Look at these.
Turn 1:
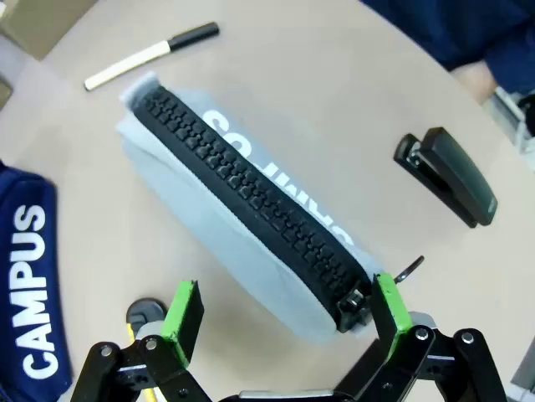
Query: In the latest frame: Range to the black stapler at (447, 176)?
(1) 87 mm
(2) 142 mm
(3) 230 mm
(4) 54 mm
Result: 3
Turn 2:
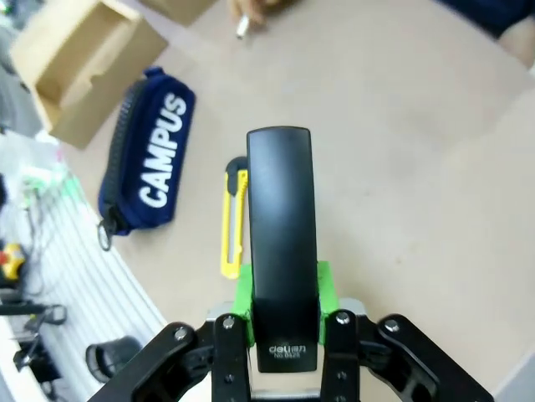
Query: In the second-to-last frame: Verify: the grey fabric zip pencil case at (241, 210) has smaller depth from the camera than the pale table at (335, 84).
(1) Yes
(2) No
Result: 1
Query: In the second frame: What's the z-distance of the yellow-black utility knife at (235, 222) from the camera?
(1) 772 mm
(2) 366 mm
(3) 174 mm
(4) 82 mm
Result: 2
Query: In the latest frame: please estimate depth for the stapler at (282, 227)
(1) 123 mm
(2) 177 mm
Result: 1
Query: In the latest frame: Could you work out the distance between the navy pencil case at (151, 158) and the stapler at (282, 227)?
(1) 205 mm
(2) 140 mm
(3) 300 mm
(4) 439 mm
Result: 3
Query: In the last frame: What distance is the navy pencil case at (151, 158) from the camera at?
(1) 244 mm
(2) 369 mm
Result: 2
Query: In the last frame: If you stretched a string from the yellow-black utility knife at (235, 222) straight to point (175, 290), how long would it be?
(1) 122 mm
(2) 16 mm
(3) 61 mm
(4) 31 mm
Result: 1
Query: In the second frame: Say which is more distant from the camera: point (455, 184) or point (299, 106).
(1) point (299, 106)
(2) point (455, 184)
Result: 1
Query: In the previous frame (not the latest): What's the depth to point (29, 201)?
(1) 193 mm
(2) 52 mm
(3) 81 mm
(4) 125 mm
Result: 1
